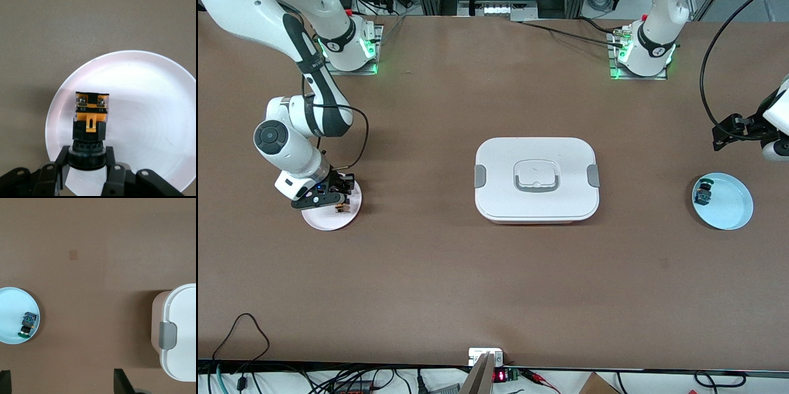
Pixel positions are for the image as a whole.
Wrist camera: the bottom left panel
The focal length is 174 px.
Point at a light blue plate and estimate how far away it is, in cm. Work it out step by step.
Location: (3, 313)
Edges: (11, 287), (11, 343)
Span in the image = 343 - 287 = 56 px
Actual span ~ 18.3 cm
Distance = focal length * actual span / span in the image = 174 * 18.3 / 56 = 56.9 cm
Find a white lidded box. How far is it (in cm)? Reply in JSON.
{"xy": [194, 331], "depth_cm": 40.0}
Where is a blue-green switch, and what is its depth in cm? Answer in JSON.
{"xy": [27, 325], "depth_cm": 54.1}
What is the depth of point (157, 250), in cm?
52.6
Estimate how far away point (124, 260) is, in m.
0.535
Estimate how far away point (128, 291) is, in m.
0.546
